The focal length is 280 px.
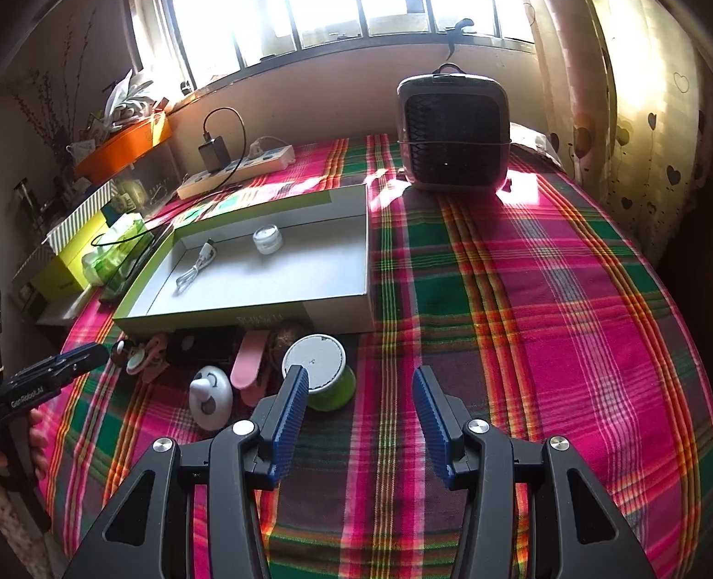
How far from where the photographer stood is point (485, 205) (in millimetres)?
266

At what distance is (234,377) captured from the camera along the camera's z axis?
5.78 inches

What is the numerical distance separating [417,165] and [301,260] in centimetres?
15.5

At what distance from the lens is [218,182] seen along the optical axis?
1.517 ft

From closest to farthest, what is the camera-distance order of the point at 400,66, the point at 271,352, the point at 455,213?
the point at 271,352 → the point at 455,213 → the point at 400,66

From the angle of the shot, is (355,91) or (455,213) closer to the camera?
(455,213)

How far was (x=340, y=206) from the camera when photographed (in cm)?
27.3

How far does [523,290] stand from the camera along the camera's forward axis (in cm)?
18.1

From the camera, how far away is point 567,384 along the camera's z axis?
0.127 meters

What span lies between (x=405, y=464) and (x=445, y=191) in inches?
10.43

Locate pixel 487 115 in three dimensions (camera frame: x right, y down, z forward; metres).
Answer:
(0.122, -0.165, 0.208)

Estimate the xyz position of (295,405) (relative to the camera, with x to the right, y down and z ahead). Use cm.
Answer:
(-2.2, 4.1, 9.4)

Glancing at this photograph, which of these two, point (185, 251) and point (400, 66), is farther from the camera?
point (400, 66)

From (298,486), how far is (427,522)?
2.69 inches

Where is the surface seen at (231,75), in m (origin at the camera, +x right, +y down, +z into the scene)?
(-0.279, -0.487, 0.454)

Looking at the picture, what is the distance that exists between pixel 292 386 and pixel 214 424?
0.085m

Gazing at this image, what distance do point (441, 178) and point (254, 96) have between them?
496 millimetres

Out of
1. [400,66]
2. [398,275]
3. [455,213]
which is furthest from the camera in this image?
[400,66]

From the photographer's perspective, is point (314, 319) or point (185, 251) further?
point (185, 251)

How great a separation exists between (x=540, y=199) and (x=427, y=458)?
29.6cm

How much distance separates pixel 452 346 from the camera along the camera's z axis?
0.163 m

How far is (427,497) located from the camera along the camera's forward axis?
0.106 metres

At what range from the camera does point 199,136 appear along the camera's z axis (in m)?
0.550
